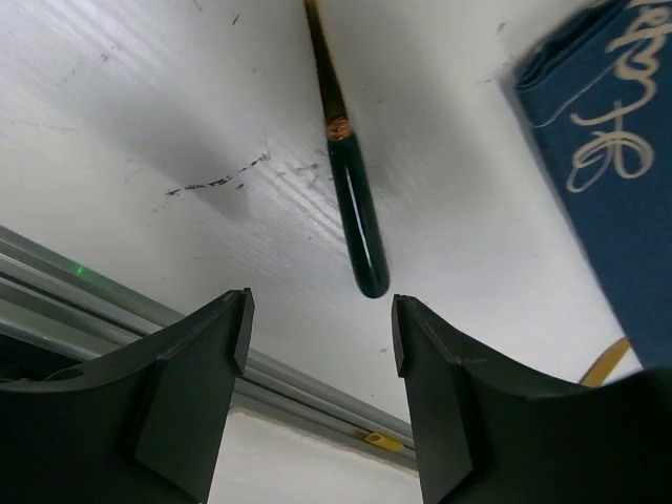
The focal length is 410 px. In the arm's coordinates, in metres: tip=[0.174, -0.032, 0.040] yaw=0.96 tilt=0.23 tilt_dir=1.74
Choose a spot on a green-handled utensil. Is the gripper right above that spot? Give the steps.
Green-handled utensil: at (357, 225)
Where the gripper would land: (309, 244)
Offset right in the image ~ 0.019 m
Offset up in the image ~ 0.013 m
Image right, in the arm's axes = (cos(yaw), sin(yaw)) = (cos(0.96), sin(0.96)) = (0.574, 0.819)
Image up, in the arm's axes = (-sin(yaw), cos(yaw)) = (-0.819, 0.574)
Move = offset right * image right + offset up * image up = 0.019 * (0.574, 0.819) + 0.013 * (-0.819, 0.574) = (0.000, 0.023) m
New position = tip + move = (0.174, -0.032) + (0.000, 0.023) = (0.174, -0.009) m
Length of the move = sqrt(0.000**2 + 0.023**2) = 0.023 m
Lined up (within 0.02 m)? 0.023 >= 0.02, so no
